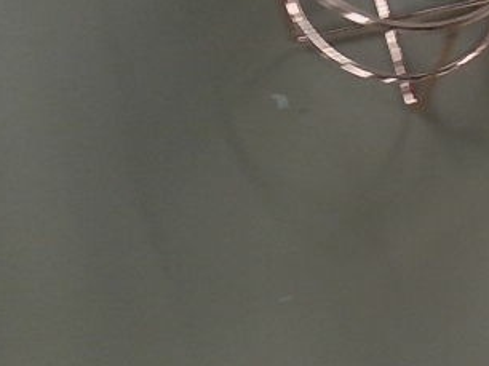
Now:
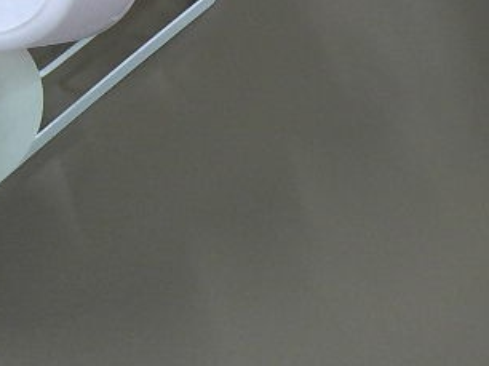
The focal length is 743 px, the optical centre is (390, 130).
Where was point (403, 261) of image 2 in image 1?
out of view
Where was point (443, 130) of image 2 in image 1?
[31, 359]
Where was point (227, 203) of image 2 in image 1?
out of view
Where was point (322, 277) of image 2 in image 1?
out of view
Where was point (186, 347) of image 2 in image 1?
out of view
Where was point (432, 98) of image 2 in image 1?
[20, 316]
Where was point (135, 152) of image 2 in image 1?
out of view
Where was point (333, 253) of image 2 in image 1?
out of view
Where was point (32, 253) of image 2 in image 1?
out of view
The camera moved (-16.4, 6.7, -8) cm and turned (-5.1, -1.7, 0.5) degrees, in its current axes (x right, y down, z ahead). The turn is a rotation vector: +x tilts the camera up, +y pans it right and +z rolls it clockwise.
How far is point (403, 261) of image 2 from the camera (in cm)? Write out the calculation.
Match in image 1: out of view, so can't triangulate
Depth: about 38.5 cm
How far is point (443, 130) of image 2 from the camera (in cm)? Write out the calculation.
Match in image 1: (31, 359)
Lens distortion: small
Corrected for the turn = (31, 359) rotated by (5.1, 1.7, -0.5) degrees = (67, 289)
Disparity in x = 67 - 443 = -376 px
Pixels from centre = 67 - 390 = -323 px
Depth = (focal length * move right - pixels from centre * move ahead) / disparity = (743 * (-16.4) - (-323) * (-8)) / (-376) = (-12185.2 - 2584) / (-376) = -14769.2 / (-376) = 39.3 cm
